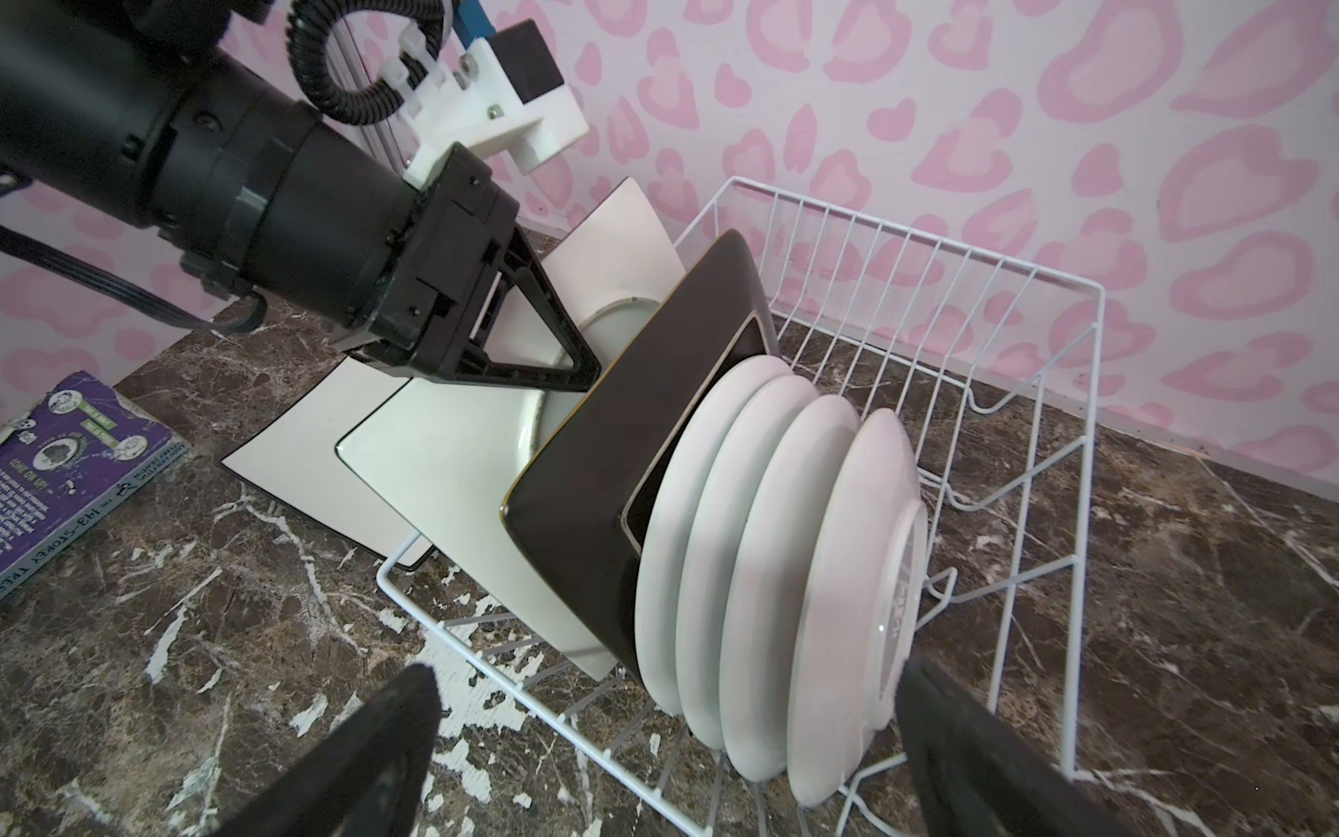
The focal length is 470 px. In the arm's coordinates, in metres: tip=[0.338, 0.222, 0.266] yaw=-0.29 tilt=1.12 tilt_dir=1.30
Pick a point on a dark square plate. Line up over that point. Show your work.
Dark square plate: pixel (579, 506)
Going straight down, the gripper lands at: (670, 764)
Offset right in the image ≈ -0.033 m
Offset up in the image ≈ 0.068 m
Image right, in the arm's axes = (cos(yaw), sin(yaw)) = (cos(-0.29), sin(-0.29)) = (0.958, -0.286)
Image up, in the arm's axes = (-sin(yaw), cos(yaw)) = (0.286, 0.958)
Move = offset right × image right + offset up × image up = -0.033 × (0.958, -0.286) + 0.068 × (0.286, 0.958) = (-0.012, 0.075) m
New position = tip + move = (0.338, 0.222) + (-0.012, 0.075) = (0.326, 0.297) m
Length of the move = √((-0.012)² + 0.075²) = 0.076 m
Lined up before the move (within 0.02 m)? 0.076 ≥ 0.02, so no
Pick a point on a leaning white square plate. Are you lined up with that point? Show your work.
Leaning white square plate: pixel (436, 492)
Going straight down, the gripper lands at: (670, 764)
Offset right in the image ≈ -0.094 m
Offset up in the image ≈ 0.078 m
Image right, in the arm's axes = (cos(yaw), sin(yaw)) = (cos(-0.29), sin(-0.29)) = (0.958, -0.286)
Image up, in the arm's axes = (-sin(yaw), cos(yaw)) = (0.286, 0.958)
Move = offset right × image right + offset up × image up = -0.094 × (0.958, -0.286) + 0.078 × (0.286, 0.958) = (-0.068, 0.102) m
New position = tip + move = (0.338, 0.222) + (-0.068, 0.102) = (0.270, 0.324) m
Length of the move = √((-0.068)² + 0.102²) = 0.123 m
Lined up (within 0.02 m)? 0.123 ≥ 0.02, so no
